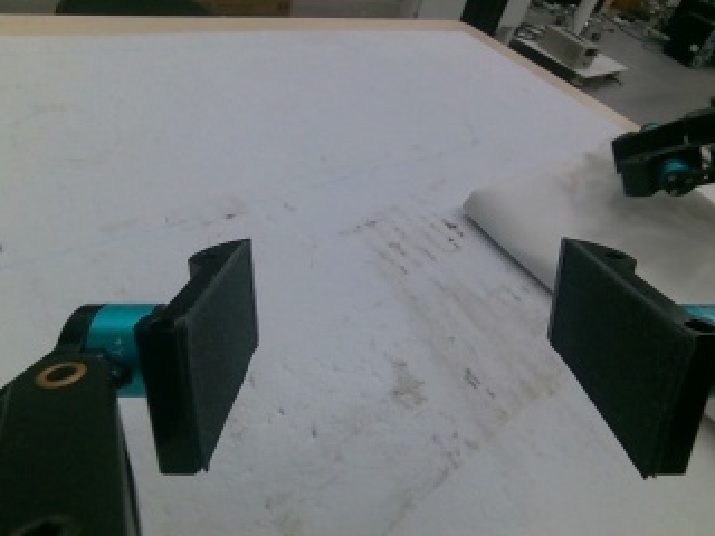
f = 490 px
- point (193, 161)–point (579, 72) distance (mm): 2937
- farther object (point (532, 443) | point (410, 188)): point (410, 188)
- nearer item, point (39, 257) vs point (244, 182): point (39, 257)
